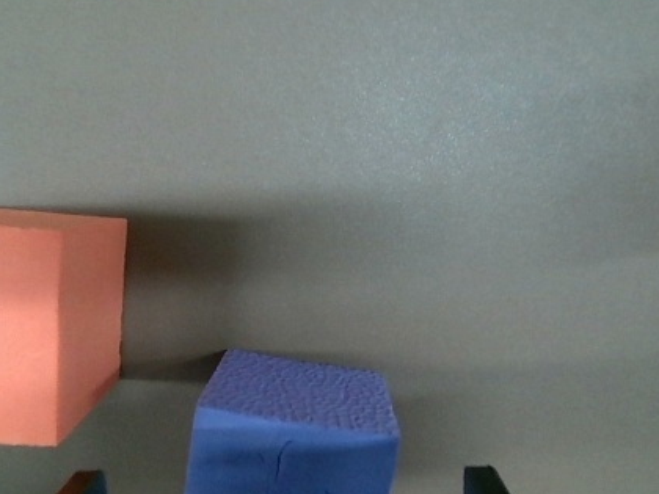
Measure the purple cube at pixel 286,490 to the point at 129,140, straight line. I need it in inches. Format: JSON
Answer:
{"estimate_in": 5.1}
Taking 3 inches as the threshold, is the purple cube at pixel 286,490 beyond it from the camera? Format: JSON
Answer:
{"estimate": true}
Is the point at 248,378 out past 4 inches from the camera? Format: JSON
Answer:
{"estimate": true}
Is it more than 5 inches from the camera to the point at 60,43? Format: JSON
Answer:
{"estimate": true}
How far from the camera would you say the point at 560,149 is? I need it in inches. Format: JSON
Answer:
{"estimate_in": 8.6}
